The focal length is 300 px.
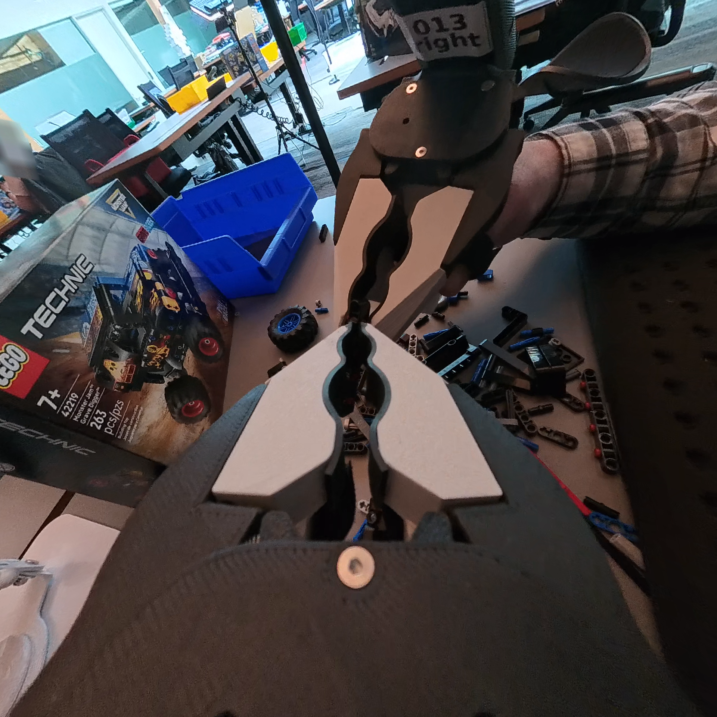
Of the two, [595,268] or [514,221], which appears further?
[595,268]

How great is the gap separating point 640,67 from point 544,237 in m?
0.211

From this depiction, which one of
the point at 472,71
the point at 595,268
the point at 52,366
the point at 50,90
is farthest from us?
the point at 50,90

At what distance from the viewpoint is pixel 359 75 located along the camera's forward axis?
1.292 meters

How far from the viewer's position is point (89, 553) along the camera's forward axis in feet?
0.915

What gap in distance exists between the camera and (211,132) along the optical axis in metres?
2.027

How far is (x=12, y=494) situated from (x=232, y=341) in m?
0.330

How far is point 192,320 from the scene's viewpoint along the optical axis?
1.106ft

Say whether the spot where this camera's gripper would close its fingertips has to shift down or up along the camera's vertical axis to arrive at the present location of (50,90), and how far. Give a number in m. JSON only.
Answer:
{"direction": "up", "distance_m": 4.376}

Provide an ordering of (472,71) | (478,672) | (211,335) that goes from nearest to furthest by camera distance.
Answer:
(478,672)
(472,71)
(211,335)

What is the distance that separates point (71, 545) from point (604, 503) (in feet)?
1.472

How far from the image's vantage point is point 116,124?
3.098 meters

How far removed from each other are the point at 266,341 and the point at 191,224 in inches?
15.71

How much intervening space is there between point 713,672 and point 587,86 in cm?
44.3

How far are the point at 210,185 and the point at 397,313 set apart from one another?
54.7 centimetres

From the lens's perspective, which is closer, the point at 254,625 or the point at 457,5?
the point at 254,625

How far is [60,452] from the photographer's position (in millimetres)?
198

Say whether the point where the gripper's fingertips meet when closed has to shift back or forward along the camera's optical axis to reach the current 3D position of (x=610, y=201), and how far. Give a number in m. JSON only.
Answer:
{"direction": "forward", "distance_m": 0.060}

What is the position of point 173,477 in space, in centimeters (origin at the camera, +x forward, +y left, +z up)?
(6.8, 4.1, -2.7)

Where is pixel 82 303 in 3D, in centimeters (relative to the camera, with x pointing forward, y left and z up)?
(22.2, 20.4, 4.0)

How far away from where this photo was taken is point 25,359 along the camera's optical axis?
0.177 metres

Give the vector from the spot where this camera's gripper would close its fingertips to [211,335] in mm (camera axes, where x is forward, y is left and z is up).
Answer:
(210, 177, 12)

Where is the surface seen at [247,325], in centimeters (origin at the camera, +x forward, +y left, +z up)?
(41.3, 15.2, 4.6)

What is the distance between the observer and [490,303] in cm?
28.9

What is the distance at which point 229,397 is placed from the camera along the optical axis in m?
0.340

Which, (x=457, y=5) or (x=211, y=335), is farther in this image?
(x=211, y=335)

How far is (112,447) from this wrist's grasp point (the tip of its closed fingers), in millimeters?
195
